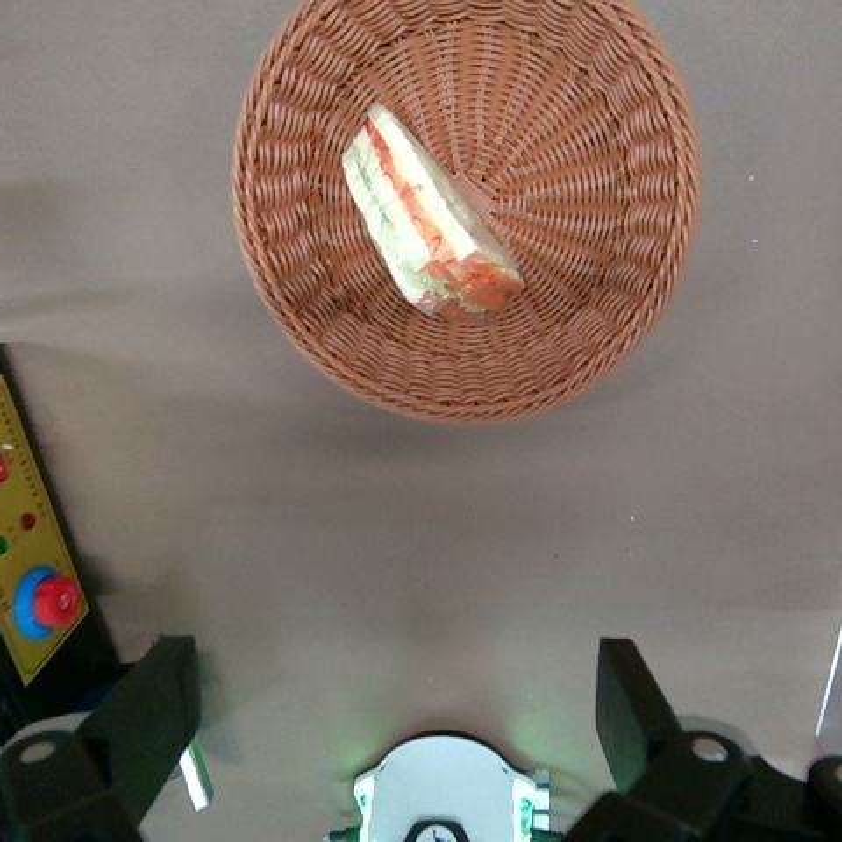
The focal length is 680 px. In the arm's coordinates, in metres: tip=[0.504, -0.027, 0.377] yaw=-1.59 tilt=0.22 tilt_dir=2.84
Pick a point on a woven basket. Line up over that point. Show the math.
Woven basket: at (548, 104)
Going straight down, the gripper lands at: (464, 320)
Error right in the image ≈ 0.055 m
Error up in the image ≈ 0.143 m
Image right, in the arm's axes = (cos(yaw), sin(yaw)) = (cos(-1.59), sin(-1.59)) = (-0.019, -1.000)
Image up, in the arm's axes = (-sin(yaw), cos(yaw)) = (1.000, -0.019)
Move = error right × image right + error up × image up = 0.055 × (-0.019, -1.000) + 0.143 × (1.000, -0.019) = (0.142, -0.058) m
Goal = tip + move = (0.504, -0.027) + (0.142, -0.058) = (0.646, -0.085) m
Length of the move = √(0.142² + (-0.058)²) = 0.153 m
Already lined up (within 0.02 m)? 0.153 ≥ 0.02, so no
